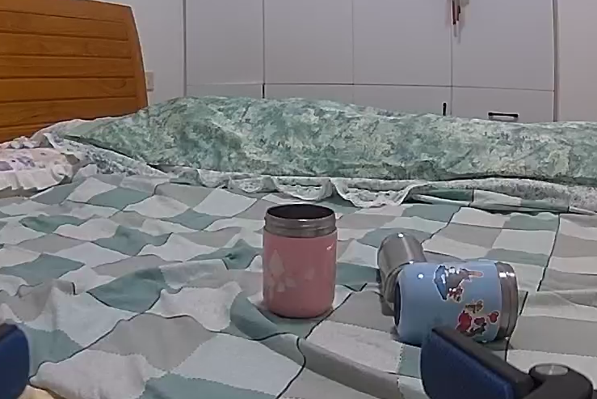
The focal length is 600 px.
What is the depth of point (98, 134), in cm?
158.3
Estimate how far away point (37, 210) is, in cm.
116.2
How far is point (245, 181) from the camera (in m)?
1.317
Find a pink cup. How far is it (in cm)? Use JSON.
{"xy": [299, 241], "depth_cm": 61.3}
